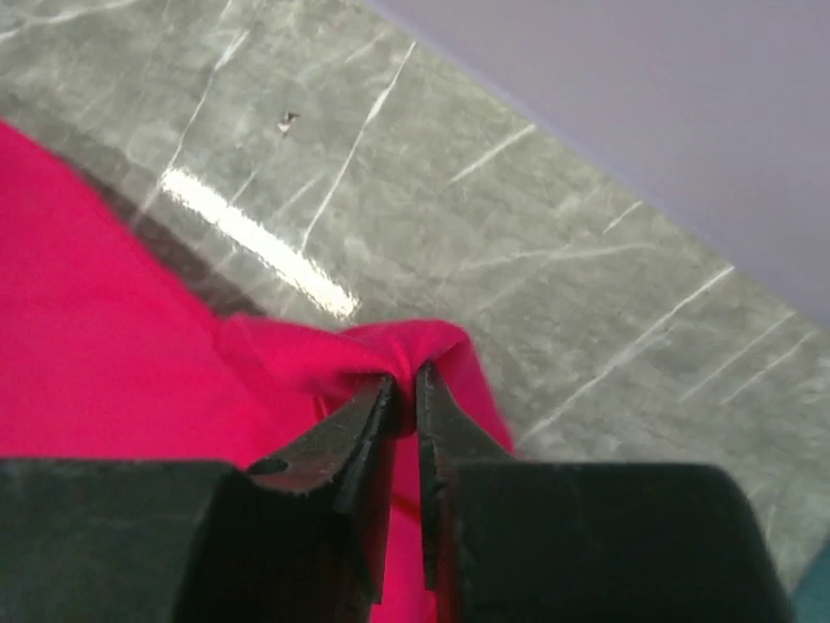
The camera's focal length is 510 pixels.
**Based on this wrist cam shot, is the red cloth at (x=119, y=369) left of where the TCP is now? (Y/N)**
Y

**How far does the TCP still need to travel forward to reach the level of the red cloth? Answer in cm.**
8.1 cm

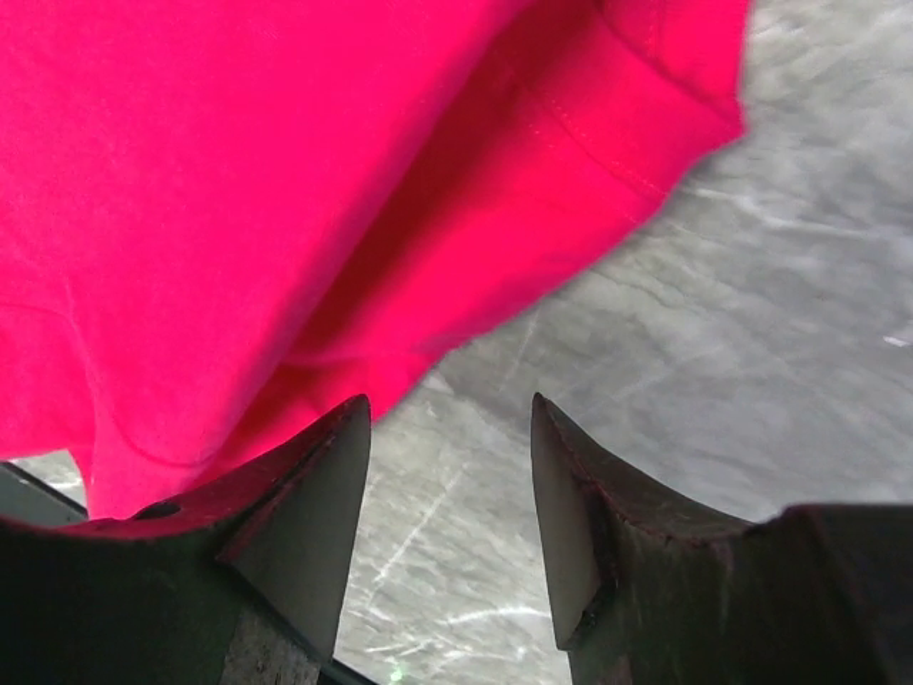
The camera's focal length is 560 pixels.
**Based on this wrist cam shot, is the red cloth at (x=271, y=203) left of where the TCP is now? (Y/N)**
Y

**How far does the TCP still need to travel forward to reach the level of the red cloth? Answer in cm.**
2.3 cm

